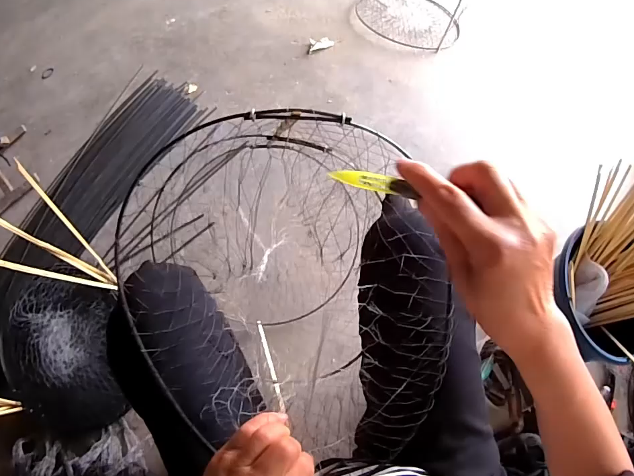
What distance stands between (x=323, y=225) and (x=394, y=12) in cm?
79.5

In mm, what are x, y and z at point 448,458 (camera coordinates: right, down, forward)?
(144, 229, 380)

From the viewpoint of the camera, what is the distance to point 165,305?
0.368 metres

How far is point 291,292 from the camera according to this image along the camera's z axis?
794mm

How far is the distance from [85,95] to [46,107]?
0.484 ft

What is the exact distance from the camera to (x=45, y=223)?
2.852ft

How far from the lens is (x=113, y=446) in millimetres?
670

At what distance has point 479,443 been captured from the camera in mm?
386

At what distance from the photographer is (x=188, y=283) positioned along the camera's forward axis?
396 millimetres

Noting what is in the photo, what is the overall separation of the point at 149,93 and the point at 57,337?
68.4 cm

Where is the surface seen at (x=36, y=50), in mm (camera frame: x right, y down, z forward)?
(-1010, -742, 1159)

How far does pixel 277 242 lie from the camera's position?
0.767 meters

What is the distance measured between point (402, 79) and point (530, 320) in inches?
38.10

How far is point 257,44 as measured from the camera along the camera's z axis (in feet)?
3.643

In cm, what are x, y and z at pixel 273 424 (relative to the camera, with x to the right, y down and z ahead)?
(-3.3, 14.1, 29.1)

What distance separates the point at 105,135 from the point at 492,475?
110.0cm

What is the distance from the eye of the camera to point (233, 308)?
0.796 metres
